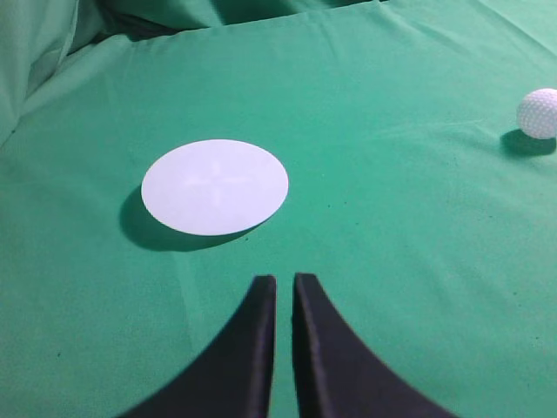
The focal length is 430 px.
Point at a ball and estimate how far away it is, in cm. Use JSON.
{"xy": [538, 112], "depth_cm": 33.1}
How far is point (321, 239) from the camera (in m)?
0.300
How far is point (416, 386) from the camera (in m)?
0.218
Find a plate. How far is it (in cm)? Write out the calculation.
Position in the image: (214, 186)
Endpoints: (141, 187), (288, 187)
Span in the image = 288 - 141 = 147 px
Actual span: about 11.8 cm
Distance from the camera = focal length * actual span / span in the image = 430 * 11.8 / 147 = 34.5 cm
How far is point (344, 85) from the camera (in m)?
0.469
